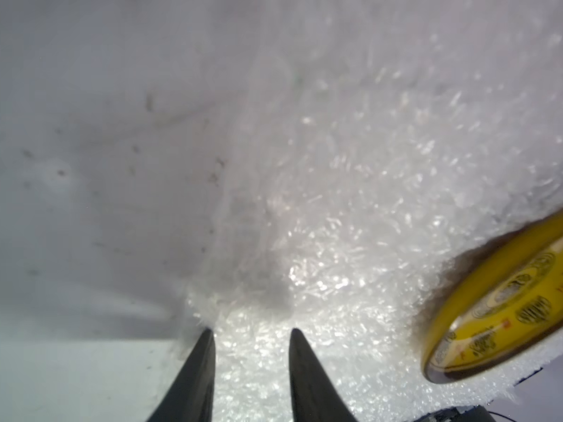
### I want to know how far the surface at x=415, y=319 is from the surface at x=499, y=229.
about 0.062 meters

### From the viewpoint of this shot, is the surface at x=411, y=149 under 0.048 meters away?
no

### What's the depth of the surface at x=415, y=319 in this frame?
about 0.149 meters

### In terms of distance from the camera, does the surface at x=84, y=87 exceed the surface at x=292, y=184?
no

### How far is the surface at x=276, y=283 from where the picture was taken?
about 0.089 meters

